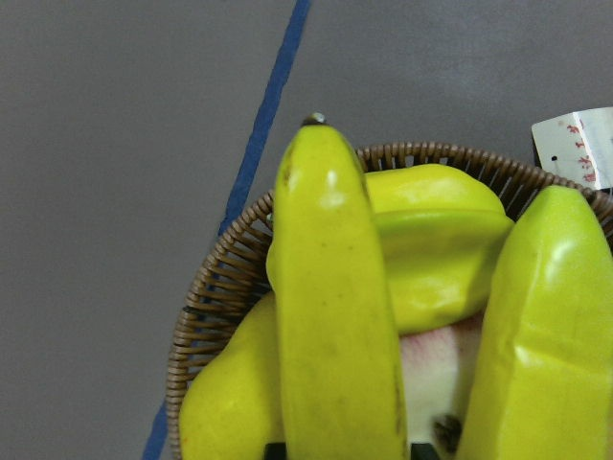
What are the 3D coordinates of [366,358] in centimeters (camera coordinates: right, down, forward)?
(1.7, 3.8, 13.0)

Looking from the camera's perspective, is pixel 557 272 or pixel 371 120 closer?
pixel 557 272

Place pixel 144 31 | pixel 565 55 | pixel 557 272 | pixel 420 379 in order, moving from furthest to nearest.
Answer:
pixel 144 31
pixel 565 55
pixel 420 379
pixel 557 272

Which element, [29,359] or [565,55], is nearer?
[565,55]

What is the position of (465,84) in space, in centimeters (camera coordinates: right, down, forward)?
(8.5, -7.8, 24.0)

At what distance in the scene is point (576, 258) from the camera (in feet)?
0.438

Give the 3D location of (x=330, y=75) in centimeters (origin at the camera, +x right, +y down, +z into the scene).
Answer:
(1.3, -8.6, 24.7)

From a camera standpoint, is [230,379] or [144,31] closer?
[230,379]

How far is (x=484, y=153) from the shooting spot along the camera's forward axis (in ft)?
0.635

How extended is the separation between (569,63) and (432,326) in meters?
0.168

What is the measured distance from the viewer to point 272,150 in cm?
25.0

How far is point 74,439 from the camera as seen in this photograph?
261 mm

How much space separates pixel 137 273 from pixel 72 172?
0.238ft

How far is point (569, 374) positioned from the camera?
12.9 cm

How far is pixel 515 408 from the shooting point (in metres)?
0.127

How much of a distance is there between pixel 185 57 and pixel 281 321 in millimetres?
186

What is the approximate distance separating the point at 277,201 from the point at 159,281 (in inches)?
5.66

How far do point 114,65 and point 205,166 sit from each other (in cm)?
8.2

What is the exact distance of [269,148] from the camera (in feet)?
0.821

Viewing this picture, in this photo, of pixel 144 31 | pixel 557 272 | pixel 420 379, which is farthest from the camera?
pixel 144 31

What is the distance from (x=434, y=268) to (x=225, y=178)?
0.134 metres

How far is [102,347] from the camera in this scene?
0.852 ft

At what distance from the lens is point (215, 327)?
21.9 cm
